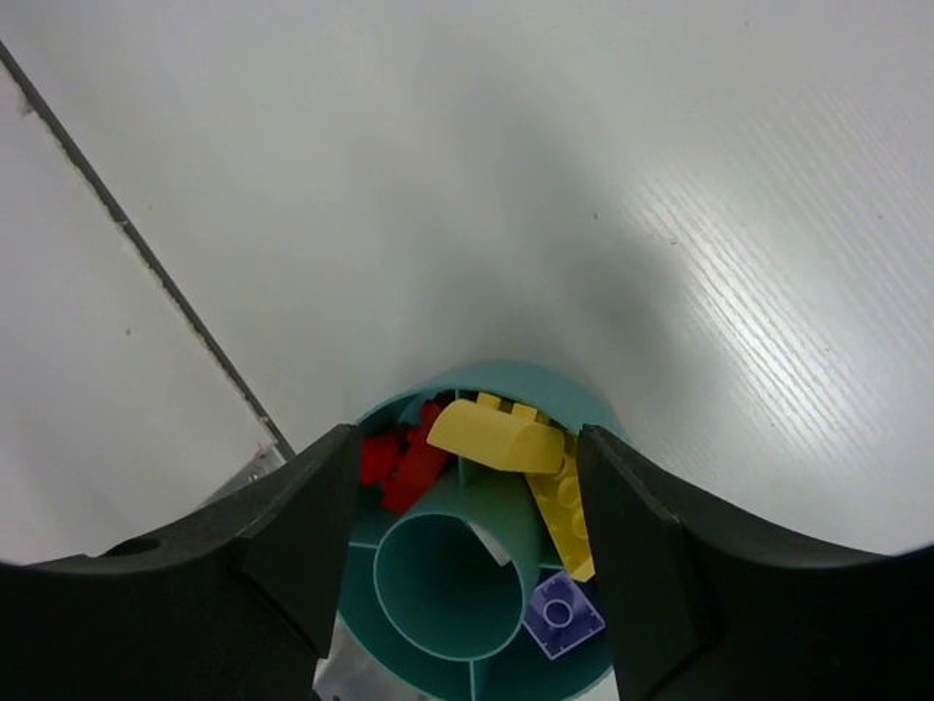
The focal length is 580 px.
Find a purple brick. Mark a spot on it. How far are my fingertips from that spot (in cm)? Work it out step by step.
Where the fingertips would meet: pixel (466, 441), depth ≈ 14.9 cm
Purple brick: pixel (562, 619), depth ≈ 25.8 cm
Forward = object depth - fingertip depth = 25.8 - 14.9 = 10.9 cm
Right of the fingertips ≈ 4.1 cm
Down from the fingertips ≈ 9.6 cm
Total distance = √(forward² + right² + down²) = √(10.9² + 4.1² + 9.6²) = 15.1 cm
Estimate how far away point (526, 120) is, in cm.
29.8
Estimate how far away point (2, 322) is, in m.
0.419
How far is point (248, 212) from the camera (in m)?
0.353
